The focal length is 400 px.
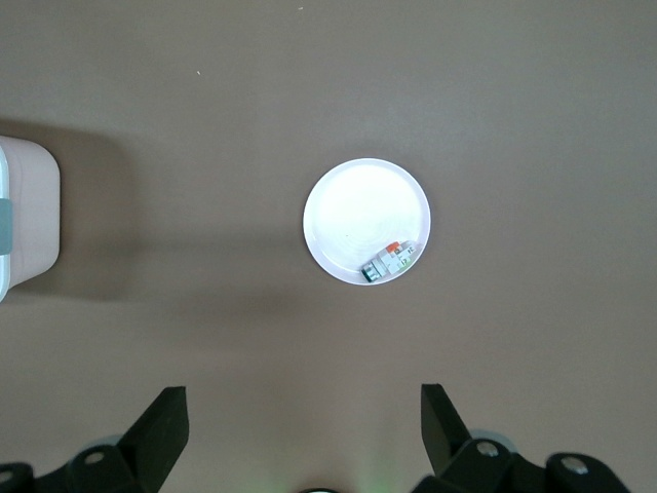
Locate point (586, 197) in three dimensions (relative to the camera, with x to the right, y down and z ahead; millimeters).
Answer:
(380, -75, 585)

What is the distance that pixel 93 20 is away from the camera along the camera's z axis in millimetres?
547

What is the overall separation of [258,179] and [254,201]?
34mm

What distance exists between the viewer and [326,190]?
0.581 meters

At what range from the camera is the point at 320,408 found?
0.648 meters

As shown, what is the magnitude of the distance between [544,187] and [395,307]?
0.931 ft

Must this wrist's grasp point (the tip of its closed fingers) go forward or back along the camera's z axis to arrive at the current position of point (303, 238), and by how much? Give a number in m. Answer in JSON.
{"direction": "forward", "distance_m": 0.436}

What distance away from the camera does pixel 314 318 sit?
62.2cm

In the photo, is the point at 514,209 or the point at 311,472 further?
the point at 311,472

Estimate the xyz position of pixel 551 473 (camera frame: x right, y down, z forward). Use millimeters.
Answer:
(54, 55, 96)

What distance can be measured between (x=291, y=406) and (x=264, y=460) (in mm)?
112

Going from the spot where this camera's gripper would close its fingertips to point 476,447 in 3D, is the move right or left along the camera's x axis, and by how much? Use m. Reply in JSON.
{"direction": "right", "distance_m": 0.050}

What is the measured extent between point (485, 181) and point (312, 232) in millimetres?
265

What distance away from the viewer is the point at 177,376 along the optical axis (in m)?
0.640

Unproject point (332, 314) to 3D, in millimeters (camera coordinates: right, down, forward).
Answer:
(2, 104, 620)

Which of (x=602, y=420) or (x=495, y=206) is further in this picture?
(x=602, y=420)

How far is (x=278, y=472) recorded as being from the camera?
66.8 centimetres

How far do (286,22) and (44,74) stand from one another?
1.159 feet

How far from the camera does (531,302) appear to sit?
0.614 meters

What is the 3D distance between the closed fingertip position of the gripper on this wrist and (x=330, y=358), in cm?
48.3

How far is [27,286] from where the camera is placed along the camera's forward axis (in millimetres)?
616

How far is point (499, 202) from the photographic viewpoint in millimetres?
588

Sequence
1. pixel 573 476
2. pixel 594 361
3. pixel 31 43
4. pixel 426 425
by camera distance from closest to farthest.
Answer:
pixel 573 476 → pixel 426 425 → pixel 31 43 → pixel 594 361

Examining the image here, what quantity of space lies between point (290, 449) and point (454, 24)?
0.699m

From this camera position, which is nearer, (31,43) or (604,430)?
(31,43)

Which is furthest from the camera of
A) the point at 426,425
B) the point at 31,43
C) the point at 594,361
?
the point at 594,361

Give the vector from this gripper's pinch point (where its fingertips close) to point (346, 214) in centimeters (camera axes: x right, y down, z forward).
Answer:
(3.4, -11.0, 42.5)
